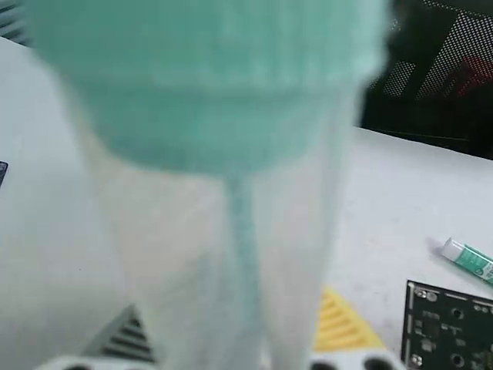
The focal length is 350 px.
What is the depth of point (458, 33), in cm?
48.0
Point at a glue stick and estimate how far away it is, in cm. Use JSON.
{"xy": [470, 258], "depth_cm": 30.7}
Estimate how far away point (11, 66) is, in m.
0.47
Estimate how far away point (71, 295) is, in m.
0.25
